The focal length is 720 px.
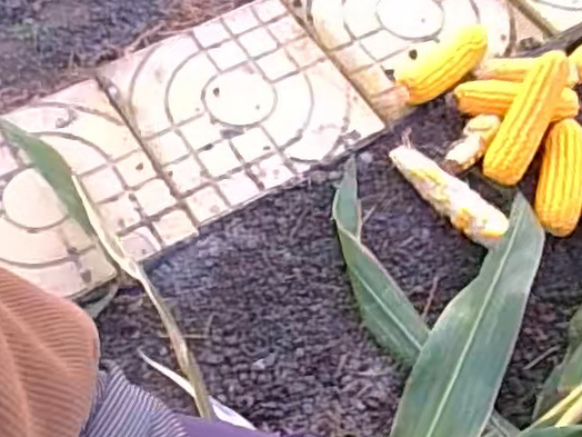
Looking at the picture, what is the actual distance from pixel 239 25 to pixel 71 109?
26.4 cm

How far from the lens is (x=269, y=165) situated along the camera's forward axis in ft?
2.990

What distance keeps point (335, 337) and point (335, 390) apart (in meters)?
0.060

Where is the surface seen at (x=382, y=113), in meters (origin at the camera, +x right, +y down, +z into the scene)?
(0.118, -0.136, 0.978)

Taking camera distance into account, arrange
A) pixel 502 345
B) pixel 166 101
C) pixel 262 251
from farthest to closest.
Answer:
pixel 166 101
pixel 262 251
pixel 502 345

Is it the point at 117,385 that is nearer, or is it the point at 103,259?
the point at 117,385

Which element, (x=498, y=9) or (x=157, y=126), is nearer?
(x=157, y=126)

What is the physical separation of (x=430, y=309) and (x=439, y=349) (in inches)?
2.86

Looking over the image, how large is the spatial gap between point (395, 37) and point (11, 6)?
0.551 metres

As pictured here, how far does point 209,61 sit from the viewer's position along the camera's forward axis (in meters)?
0.992

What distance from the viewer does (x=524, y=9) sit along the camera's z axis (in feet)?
3.583

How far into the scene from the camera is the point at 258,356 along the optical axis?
790mm

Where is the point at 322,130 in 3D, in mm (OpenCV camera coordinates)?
(39, -112, 945)

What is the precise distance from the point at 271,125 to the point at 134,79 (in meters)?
0.196

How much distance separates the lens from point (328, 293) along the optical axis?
83.5 cm

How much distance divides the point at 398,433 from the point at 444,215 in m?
0.270

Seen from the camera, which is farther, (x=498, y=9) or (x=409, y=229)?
(x=498, y=9)

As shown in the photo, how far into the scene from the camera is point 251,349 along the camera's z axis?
794mm

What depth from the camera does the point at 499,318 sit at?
784 mm

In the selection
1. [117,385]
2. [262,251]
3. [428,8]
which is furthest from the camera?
[428,8]

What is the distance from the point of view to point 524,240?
32.82 inches

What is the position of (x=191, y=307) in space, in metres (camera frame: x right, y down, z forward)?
(-0.114, 0.102, 0.815)

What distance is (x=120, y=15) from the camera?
1032mm
